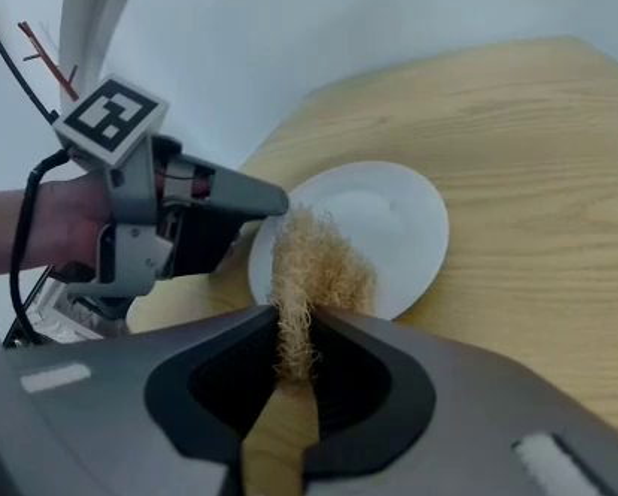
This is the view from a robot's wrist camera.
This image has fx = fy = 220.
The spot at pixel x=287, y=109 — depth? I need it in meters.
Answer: approximately 0.54 m
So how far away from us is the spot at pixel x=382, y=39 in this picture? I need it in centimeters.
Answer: approximately 30 cm
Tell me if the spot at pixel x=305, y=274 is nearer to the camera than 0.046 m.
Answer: nope
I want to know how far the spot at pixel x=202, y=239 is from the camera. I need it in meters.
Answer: approximately 0.19 m
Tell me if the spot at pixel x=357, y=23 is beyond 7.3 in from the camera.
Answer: yep
